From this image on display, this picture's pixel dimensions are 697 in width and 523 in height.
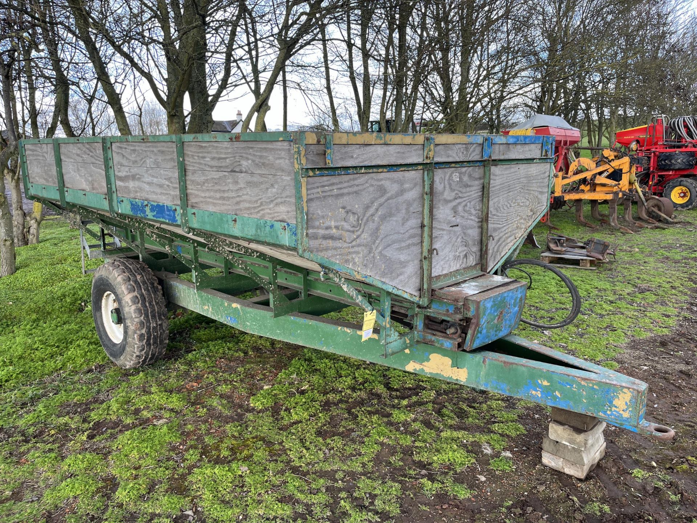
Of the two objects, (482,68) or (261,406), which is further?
(482,68)

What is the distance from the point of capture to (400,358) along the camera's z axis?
9.45ft

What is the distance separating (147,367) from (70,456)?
1270 mm

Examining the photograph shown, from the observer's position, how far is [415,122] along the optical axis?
11.2 metres

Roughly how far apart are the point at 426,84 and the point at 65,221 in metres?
10.7

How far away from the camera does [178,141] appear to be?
294 cm

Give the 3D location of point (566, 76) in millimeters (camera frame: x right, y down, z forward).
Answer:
(4901, -4144, 11320)

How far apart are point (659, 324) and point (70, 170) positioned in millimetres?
5838

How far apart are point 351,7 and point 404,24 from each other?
236 centimetres

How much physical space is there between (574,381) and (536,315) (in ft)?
10.5

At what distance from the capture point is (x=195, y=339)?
4.87 m

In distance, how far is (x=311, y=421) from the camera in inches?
133

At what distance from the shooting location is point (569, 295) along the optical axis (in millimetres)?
6180

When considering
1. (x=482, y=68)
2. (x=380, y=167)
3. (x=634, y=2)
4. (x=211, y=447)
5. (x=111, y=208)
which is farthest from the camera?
(x=634, y=2)

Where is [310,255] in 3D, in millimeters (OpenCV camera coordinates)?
(-163, -26, 2168)

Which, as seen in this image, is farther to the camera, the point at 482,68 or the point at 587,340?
the point at 482,68

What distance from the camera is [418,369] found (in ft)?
9.29

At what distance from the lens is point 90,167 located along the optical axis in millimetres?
3932

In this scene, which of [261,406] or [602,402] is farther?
[261,406]

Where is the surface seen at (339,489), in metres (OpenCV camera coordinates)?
(-0.05, 1.22, 2.70)

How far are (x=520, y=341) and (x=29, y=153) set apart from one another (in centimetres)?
484

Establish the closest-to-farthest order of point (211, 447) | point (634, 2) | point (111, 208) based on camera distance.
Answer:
1. point (211, 447)
2. point (111, 208)
3. point (634, 2)

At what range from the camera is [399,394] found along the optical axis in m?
3.75
